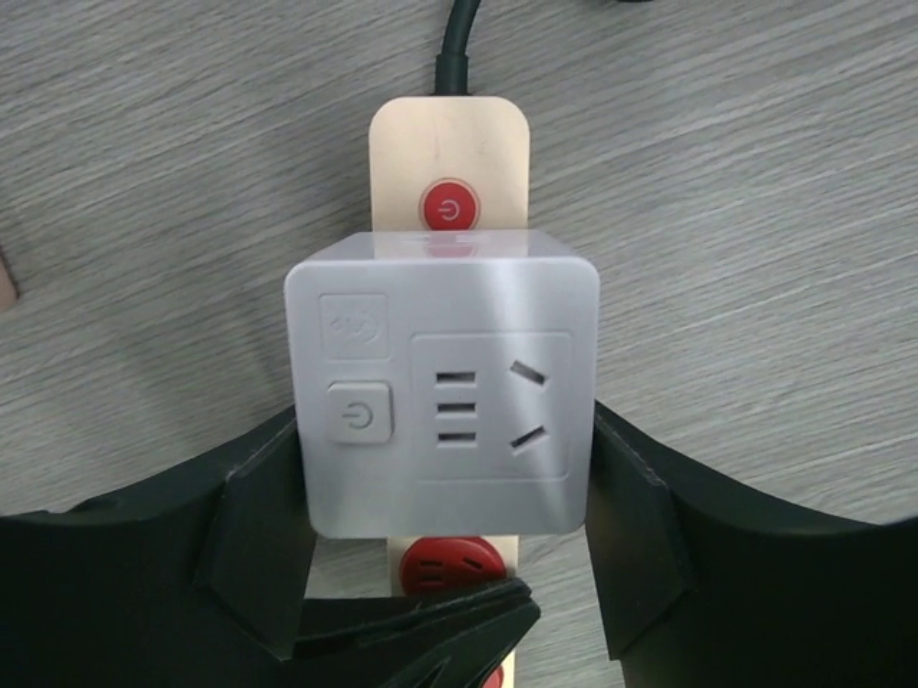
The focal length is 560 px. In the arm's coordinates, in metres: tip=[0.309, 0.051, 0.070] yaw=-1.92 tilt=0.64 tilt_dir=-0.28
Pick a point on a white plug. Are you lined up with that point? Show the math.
White plug: at (442, 389)
Where the gripper would land if lowered vertically: (450, 411)
Gap right in the image ≈ 0.001 m
Gap up in the image ≈ 0.017 m
Image right, in the arm's axes = (cos(yaw), sin(yaw)) = (cos(-1.92), sin(-1.92)) = (-0.342, -0.940)
Image up, in the arm's axes = (-sin(yaw), cos(yaw)) = (0.940, -0.342)
Move = gap right × image right + gap up × image up = 0.001 × (-0.342, -0.940) + 0.017 × (0.940, -0.342) = (0.016, -0.007) m
New position = tip + move = (0.309, 0.051) + (0.016, -0.007) = (0.325, 0.044) m
Distance to move = √(0.016² + (-0.007)²) = 0.017 m
Lined up (within 0.02 m)? 0.017 < 0.02, so yes
